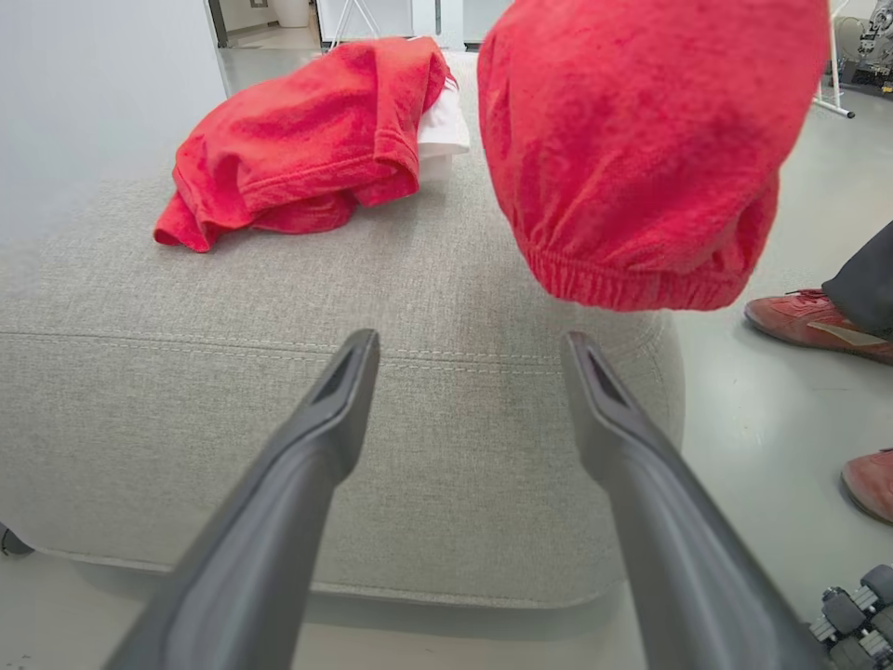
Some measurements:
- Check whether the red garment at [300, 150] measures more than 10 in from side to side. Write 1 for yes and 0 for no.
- 0
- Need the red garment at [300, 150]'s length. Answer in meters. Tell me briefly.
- The length of the red garment at [300, 150] is about 0.201 m.
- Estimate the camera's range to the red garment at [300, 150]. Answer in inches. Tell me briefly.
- From the lens, the red garment at [300, 150] is about 11.1 in away.
